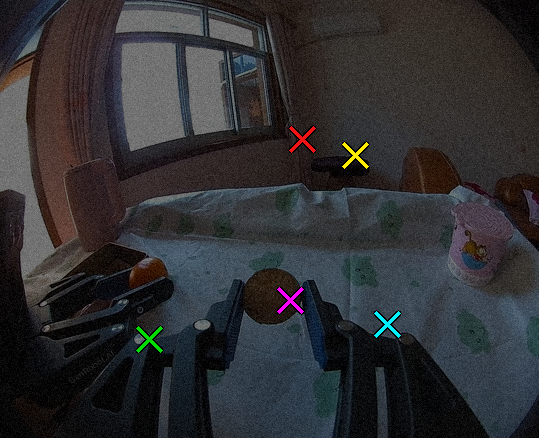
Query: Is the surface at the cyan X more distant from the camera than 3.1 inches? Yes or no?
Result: yes
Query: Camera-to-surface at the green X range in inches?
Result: about 2.5 inches
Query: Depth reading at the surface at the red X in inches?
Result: about 84.9 inches
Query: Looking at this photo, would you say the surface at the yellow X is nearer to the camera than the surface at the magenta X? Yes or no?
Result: no
